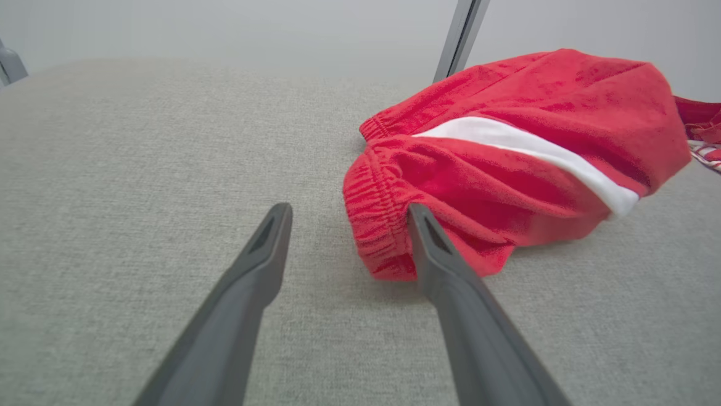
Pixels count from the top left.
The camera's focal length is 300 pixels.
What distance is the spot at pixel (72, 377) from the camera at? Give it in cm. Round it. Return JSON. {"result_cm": 12}
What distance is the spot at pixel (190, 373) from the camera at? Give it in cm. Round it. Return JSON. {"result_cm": 5}
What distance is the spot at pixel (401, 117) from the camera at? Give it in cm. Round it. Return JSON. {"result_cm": 22}
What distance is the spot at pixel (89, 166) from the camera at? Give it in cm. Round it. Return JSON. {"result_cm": 20}
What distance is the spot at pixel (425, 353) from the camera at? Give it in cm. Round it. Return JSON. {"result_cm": 15}
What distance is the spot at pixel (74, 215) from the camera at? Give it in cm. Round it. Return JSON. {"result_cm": 17}
